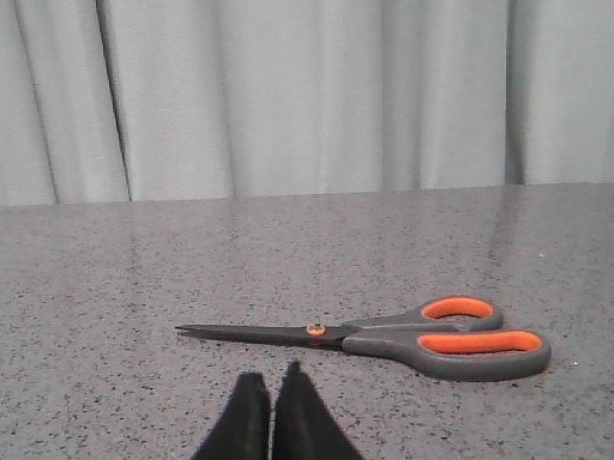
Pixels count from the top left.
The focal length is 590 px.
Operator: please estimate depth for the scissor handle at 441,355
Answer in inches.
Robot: In camera coordinates, the scissor handle at 441,355 has a depth of 11.8 inches.
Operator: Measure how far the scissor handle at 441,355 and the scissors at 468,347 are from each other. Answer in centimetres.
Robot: Between the scissor handle at 441,355 and the scissors at 468,347, the distance is 2.7 centimetres.
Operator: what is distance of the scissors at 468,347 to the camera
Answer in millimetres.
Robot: The distance from the camera to the scissors at 468,347 is 317 millimetres.
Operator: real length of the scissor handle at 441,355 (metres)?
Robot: The true length of the scissor handle at 441,355, not its pixel size, is 0.095 metres.
